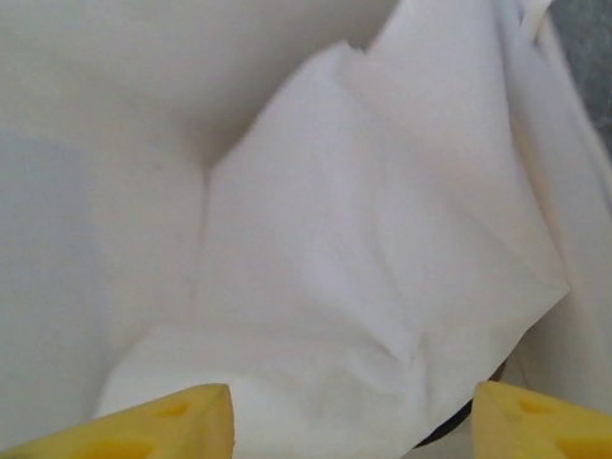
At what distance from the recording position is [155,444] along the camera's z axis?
2.81 inches

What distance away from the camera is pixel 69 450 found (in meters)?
0.07

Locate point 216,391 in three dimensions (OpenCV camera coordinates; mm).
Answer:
(-15, 28, 88)

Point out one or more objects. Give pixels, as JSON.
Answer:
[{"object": "crumpled white napkin", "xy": [357, 263]}]

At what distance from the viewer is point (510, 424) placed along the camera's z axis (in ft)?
0.24

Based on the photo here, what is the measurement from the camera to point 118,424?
0.254ft

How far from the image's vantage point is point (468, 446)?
32.3 cm

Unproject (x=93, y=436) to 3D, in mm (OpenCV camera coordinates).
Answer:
(-31, 30, 75)

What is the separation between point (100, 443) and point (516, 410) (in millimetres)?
62

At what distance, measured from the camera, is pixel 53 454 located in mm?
70

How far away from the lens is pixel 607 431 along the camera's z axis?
68mm

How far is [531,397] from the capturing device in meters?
0.08
